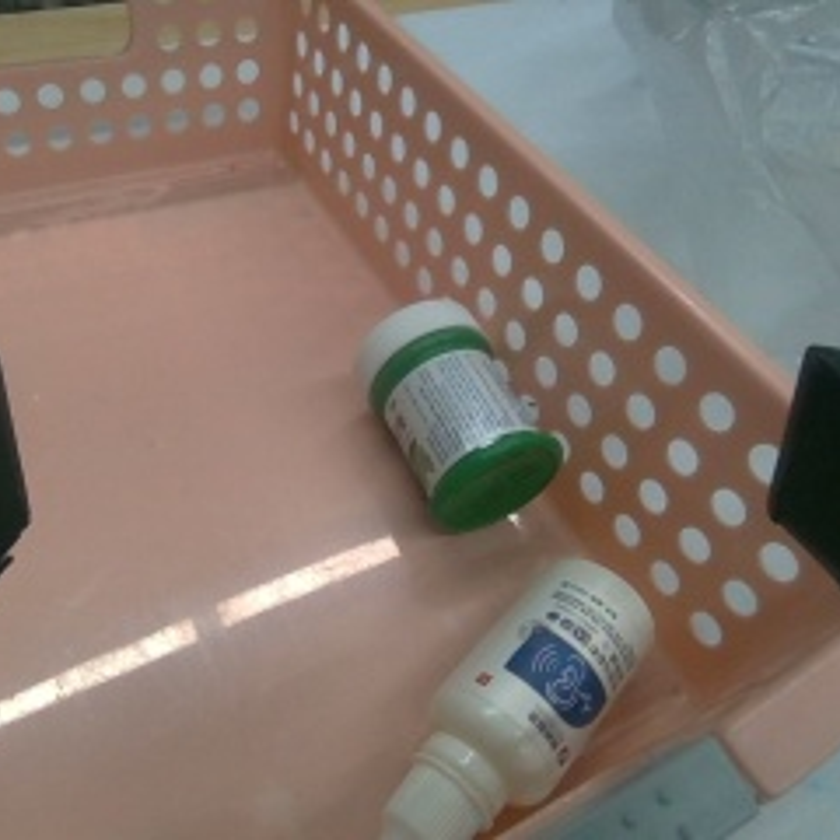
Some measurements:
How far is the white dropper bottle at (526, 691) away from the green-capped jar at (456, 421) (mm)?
About 68 millimeters.

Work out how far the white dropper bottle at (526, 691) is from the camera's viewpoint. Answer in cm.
15.6 centimeters or so.

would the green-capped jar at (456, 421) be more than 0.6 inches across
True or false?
True

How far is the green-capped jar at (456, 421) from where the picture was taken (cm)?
Roughly 19.5 centimeters from the viewpoint.

